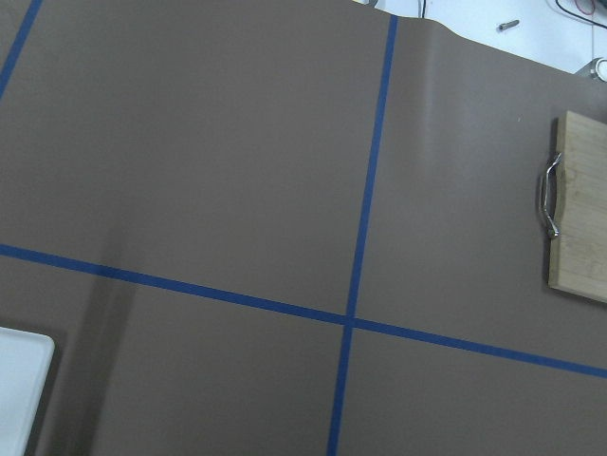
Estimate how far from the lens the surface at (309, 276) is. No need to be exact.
about 18 in

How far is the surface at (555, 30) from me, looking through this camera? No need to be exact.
about 30 in

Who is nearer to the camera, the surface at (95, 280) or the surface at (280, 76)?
the surface at (95, 280)

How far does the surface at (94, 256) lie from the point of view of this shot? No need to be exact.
about 17 in

